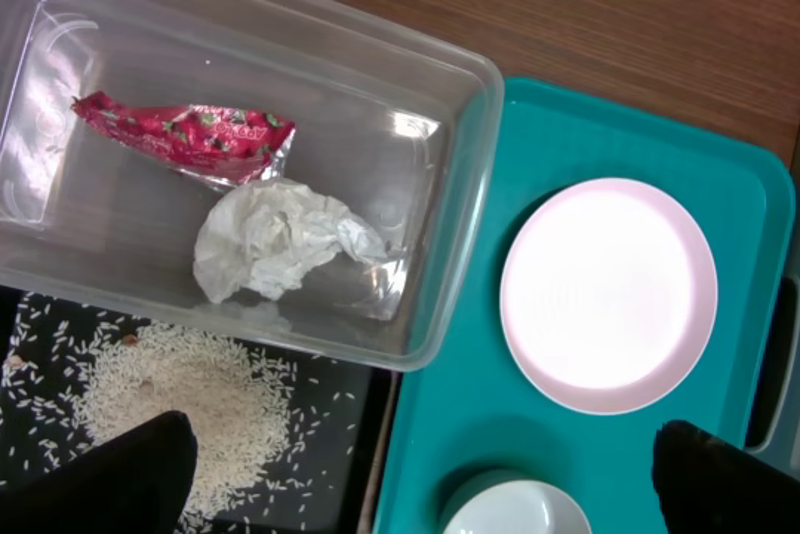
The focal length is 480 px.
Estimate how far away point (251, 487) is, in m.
0.357
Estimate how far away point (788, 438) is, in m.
0.381
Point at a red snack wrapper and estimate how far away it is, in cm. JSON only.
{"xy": [222, 143], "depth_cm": 32.6}
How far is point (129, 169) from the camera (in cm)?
33.7
